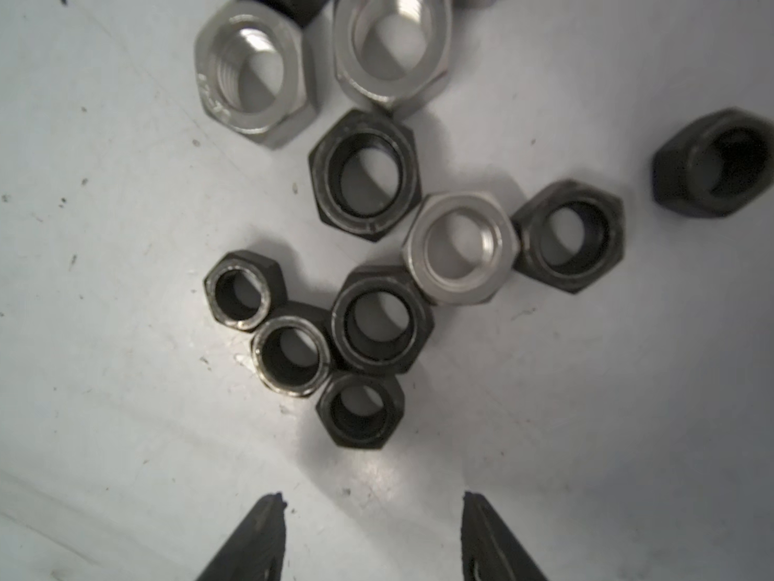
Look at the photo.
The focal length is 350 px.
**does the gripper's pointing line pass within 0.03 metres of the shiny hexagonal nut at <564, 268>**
nope

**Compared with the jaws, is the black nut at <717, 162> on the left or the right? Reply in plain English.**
To line up with the black nut at <717, 162>, the gripper must shift right.

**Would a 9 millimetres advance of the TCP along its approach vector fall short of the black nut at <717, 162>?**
yep

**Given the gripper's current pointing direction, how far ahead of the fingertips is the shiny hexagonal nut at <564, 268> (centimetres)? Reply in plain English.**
Along where the gripper points, the separation between its tips and the shiny hexagonal nut at <564, 268> is 1.4 centimetres.

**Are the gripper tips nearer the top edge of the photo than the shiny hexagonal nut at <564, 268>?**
Nope.

